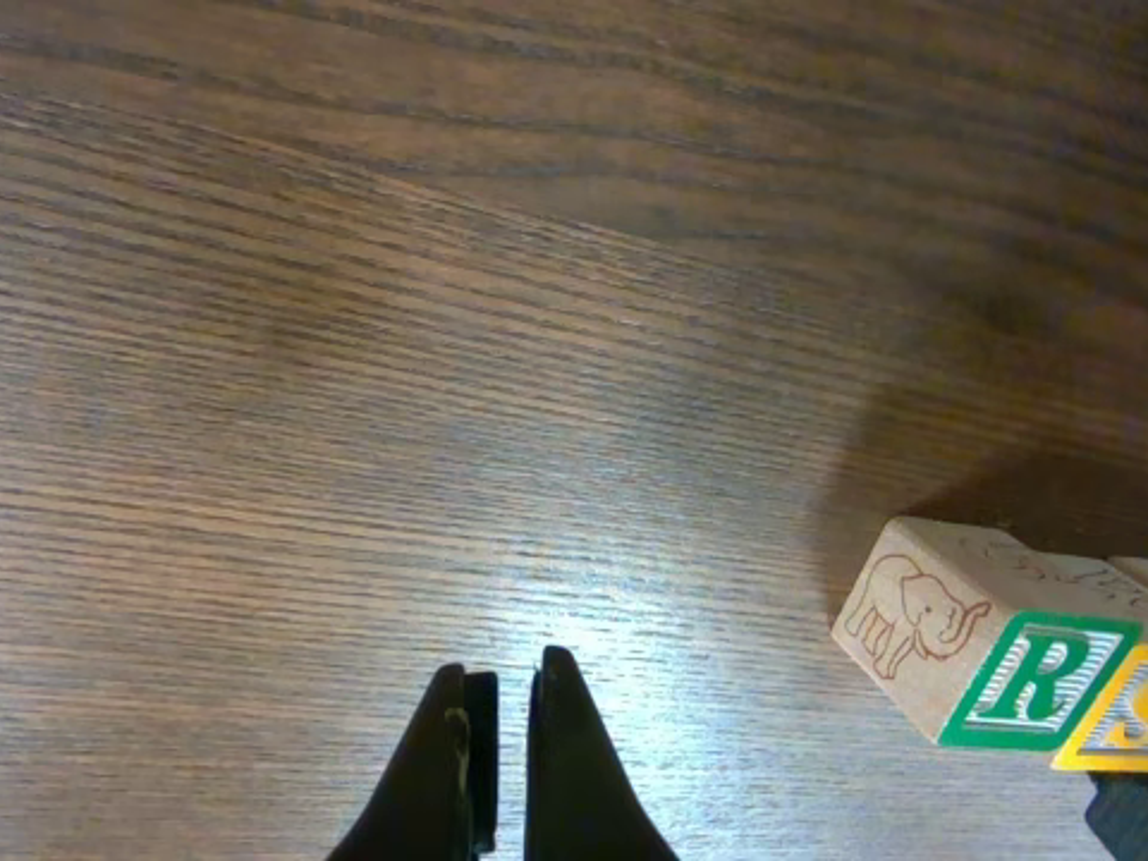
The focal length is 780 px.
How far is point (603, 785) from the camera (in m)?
0.06
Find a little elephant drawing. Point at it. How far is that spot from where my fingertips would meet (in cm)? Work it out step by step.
Where the fingertips would meet: at (474, 706), depth ≈ 9.5 cm
Little elephant drawing: at (905, 618), depth ≈ 14.3 cm
Forward = object depth − fingertip depth = 14.3 − 9.5 = 4.8 cm
Right of the fingertips ≈ 7.9 cm
Down from the fingertips ≈ 0.1 cm
Total distance = √(forward² + right² + down²) = √(4.8² + 7.9² + 0.1²) = 9.2 cm
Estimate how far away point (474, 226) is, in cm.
11.2
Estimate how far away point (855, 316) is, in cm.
13.1
